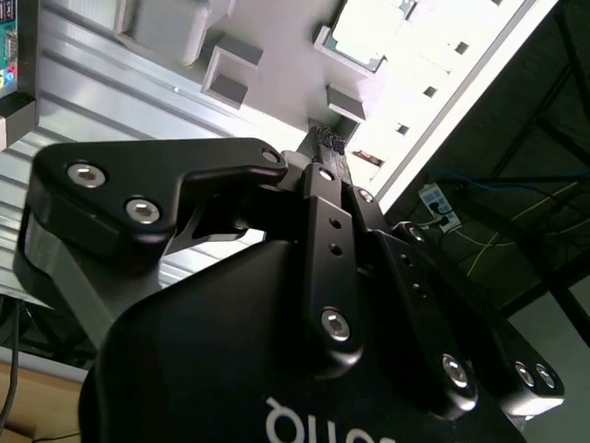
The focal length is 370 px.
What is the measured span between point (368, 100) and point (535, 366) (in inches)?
10.29

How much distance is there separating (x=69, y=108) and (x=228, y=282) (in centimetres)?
34.6

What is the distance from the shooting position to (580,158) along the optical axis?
0.96m

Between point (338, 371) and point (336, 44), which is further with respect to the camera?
point (336, 44)

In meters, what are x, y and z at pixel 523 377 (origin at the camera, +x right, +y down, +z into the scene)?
(0.057, 0.039, 0.090)

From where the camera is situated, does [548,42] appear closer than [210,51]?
No

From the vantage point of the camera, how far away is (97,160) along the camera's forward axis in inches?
3.11

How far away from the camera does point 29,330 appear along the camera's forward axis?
6.133 feet

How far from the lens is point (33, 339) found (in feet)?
6.19

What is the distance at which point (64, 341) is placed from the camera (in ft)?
6.19

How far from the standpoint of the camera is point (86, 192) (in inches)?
2.79

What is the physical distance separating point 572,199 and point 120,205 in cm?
162.4

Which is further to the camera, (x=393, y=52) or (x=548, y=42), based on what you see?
(x=548, y=42)

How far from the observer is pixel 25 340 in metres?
1.87

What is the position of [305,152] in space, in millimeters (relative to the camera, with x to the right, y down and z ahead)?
(6, -29, 160)

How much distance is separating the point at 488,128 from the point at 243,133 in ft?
3.61

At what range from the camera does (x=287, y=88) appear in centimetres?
31.1
